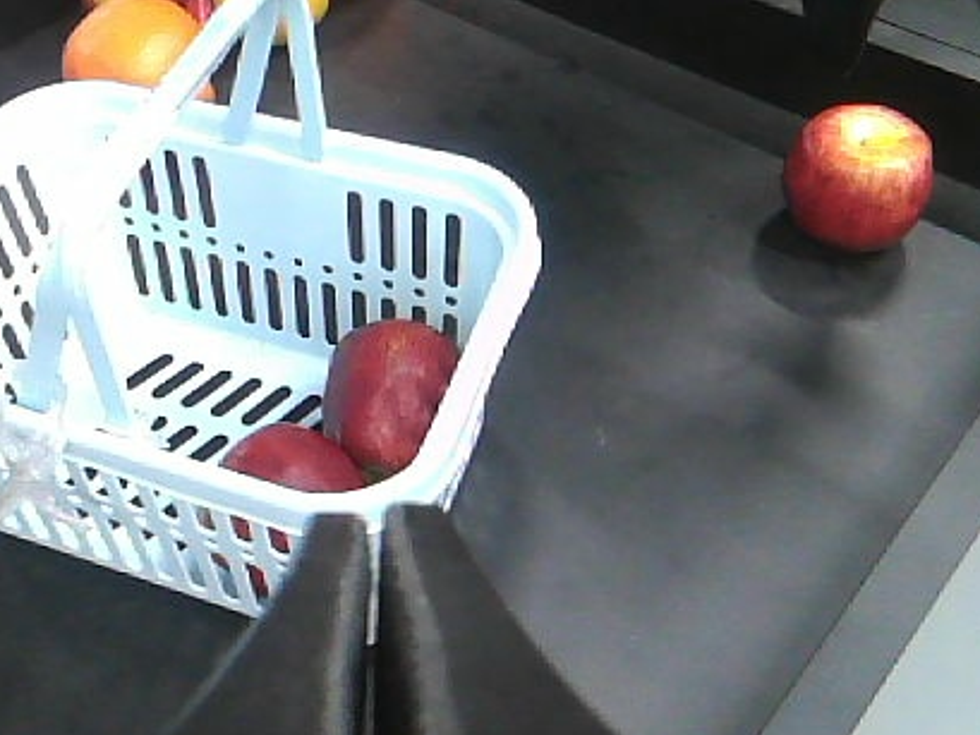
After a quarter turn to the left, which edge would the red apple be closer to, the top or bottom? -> top
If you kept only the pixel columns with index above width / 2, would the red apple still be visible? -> yes
